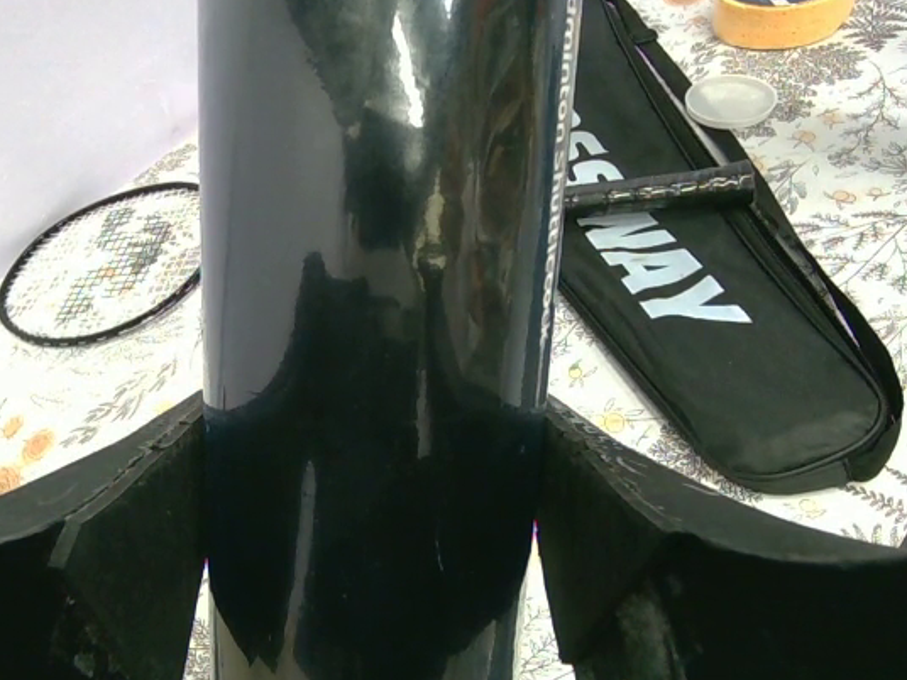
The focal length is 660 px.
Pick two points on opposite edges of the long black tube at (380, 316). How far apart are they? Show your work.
Physical span ≈ 5.7 cm
Endpoints: (205, 316), (550, 316)
Span in the image = 550 - 205 = 345 px
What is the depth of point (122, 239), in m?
0.641
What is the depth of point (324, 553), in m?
0.103
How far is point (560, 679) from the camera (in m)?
0.310
